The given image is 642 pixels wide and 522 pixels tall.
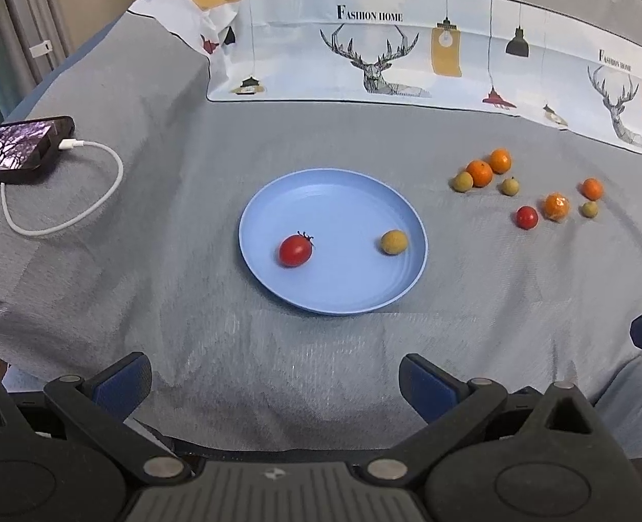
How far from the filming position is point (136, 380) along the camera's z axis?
0.119 meters

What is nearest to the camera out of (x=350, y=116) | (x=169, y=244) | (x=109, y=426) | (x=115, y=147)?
(x=109, y=426)

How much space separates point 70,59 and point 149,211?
0.261m

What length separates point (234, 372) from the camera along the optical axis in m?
0.315

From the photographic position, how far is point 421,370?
0.410 ft

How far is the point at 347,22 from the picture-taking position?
2.023 feet

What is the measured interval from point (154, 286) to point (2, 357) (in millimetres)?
174

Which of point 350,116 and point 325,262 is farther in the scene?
point 350,116

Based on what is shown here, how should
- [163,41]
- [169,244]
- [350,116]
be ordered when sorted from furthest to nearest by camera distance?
1. [350,116]
2. [163,41]
3. [169,244]

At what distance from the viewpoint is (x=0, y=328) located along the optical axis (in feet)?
0.611

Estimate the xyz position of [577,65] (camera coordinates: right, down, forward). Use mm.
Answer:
(583, -424, 618)

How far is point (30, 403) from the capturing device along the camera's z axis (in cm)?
7.2

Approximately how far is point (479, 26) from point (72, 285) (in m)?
0.786

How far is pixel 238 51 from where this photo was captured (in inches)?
25.27

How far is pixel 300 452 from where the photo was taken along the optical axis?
302mm

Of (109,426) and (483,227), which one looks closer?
(109,426)

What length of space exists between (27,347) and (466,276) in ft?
1.357

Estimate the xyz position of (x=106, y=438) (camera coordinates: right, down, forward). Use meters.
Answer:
(-0.042, 0.036, 0.062)

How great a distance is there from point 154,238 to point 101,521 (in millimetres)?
370

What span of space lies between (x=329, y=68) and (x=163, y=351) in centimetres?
58.3

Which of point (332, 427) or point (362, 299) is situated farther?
point (362, 299)

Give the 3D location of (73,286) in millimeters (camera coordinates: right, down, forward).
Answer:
(-181, 19, 237)

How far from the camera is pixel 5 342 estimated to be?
19.4 centimetres
